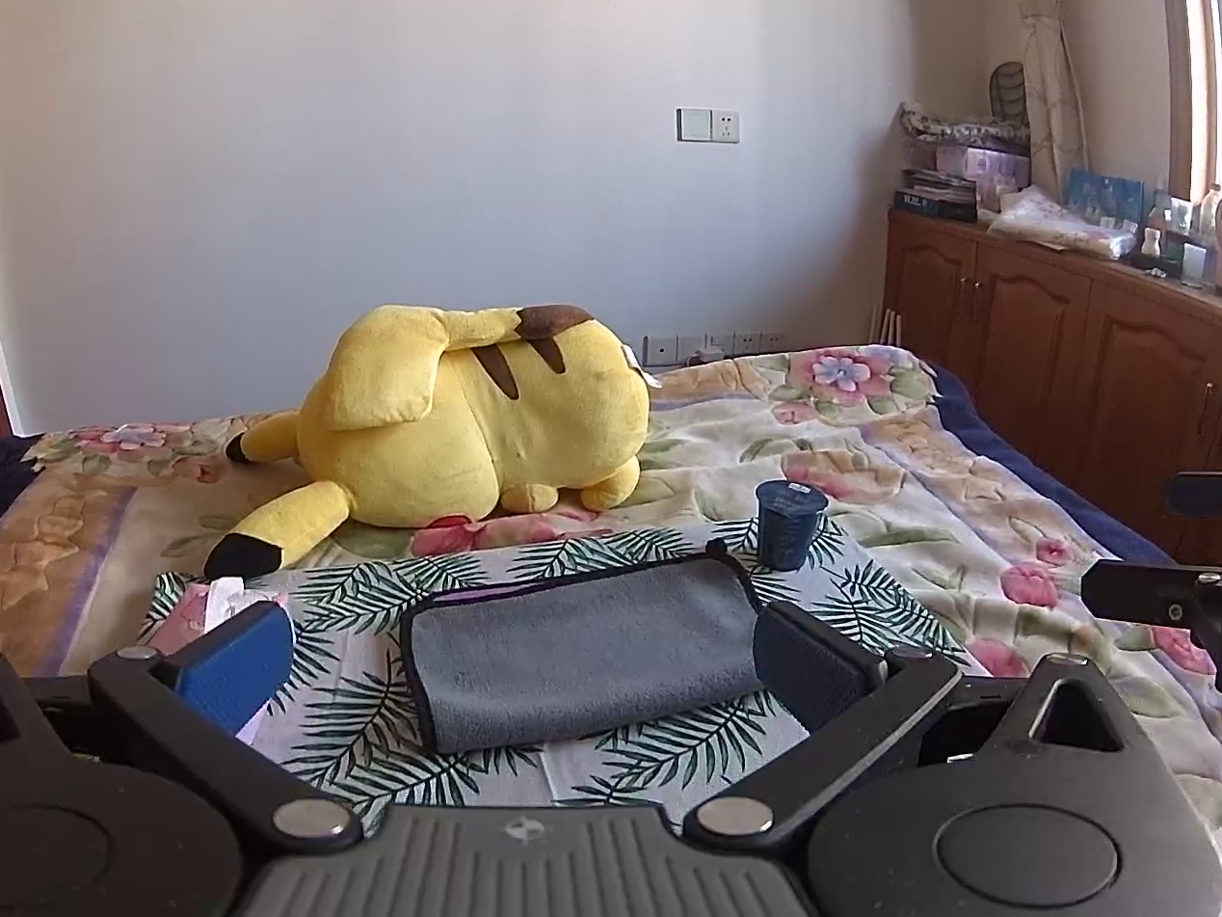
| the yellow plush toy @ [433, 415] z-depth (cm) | 71.8 |
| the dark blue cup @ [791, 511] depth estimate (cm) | 60.5 |
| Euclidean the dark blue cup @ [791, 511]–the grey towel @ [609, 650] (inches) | 8.3 |
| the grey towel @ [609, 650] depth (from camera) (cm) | 52.6 |
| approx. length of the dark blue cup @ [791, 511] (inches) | 3.2 |
